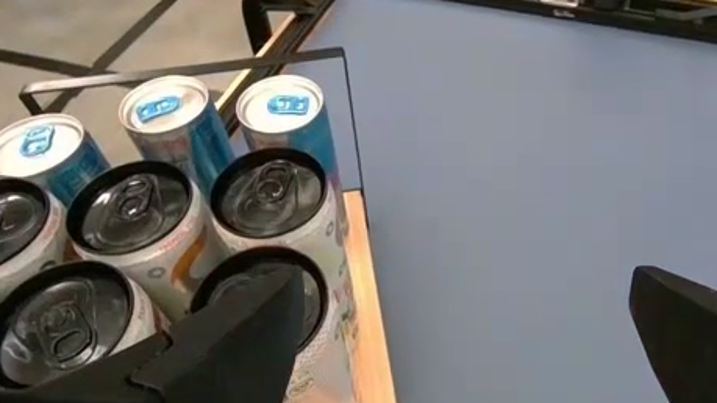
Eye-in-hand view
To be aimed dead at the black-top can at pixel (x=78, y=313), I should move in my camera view down.
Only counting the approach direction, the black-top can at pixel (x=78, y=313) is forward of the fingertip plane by 69 mm.
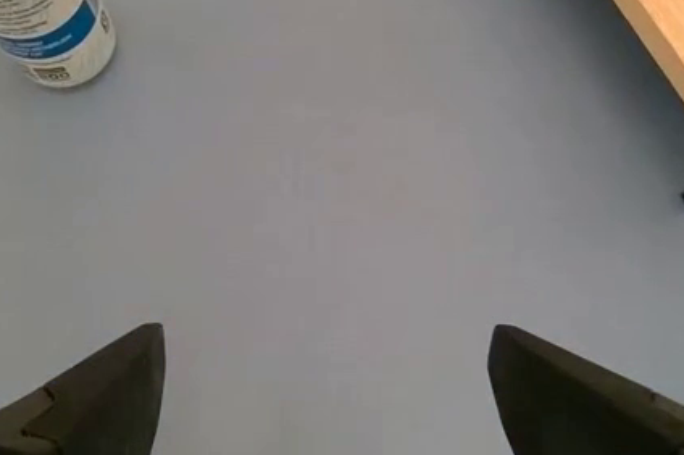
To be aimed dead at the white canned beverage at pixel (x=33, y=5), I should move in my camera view up.
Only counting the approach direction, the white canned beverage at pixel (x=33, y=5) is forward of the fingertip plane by 142 mm.
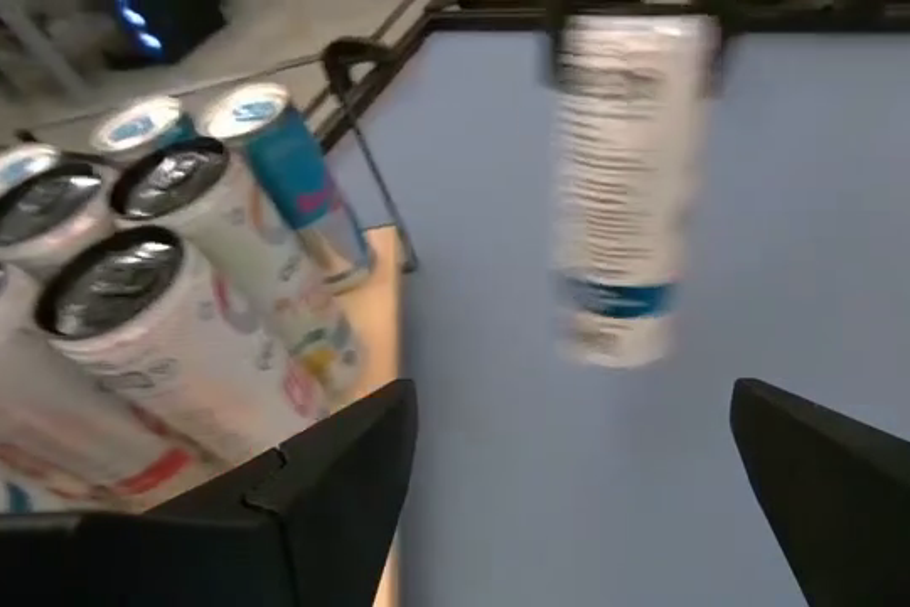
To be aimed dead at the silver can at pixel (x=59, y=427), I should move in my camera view down.
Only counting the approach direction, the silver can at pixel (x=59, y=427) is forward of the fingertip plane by 97 mm.
